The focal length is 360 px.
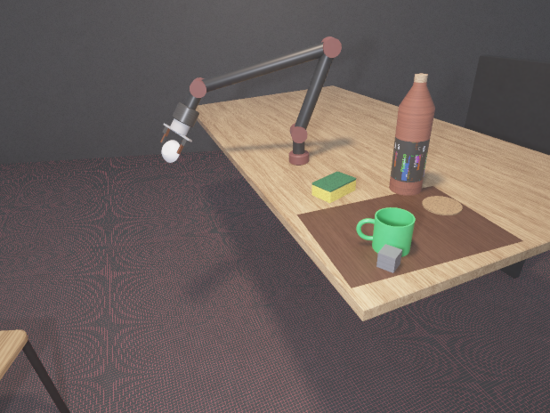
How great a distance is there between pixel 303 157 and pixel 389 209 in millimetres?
470

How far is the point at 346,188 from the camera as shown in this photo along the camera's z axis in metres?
1.00

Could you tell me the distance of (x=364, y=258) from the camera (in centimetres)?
76.2

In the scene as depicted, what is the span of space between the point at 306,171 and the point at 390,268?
0.53 meters

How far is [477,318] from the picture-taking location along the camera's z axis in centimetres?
174.3

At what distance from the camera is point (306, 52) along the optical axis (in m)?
1.06

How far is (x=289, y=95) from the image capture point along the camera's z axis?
83.83 inches

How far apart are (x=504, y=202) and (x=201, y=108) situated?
1.54 metres

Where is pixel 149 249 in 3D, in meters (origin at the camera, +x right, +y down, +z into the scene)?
(-0.841, 0.289, 2.385)

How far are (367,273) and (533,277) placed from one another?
177.6 centimetres

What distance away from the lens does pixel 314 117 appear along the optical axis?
1.71m

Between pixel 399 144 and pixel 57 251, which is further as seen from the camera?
pixel 57 251

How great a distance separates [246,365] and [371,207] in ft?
3.34

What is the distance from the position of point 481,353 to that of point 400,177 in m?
1.09

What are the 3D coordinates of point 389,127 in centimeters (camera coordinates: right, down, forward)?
(48.3, -33.3, 151.3)

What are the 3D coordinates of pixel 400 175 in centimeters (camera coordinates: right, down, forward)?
(34.1, -8.4, 97.6)

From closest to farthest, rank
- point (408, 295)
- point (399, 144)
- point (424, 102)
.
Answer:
point (408, 295), point (424, 102), point (399, 144)

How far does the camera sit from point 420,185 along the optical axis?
3.244ft

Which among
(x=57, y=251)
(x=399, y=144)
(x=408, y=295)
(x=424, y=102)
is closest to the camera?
(x=408, y=295)

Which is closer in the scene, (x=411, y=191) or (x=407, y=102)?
(x=407, y=102)

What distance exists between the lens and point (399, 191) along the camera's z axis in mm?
997

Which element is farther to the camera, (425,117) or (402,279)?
(425,117)

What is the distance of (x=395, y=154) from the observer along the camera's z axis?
0.97 m
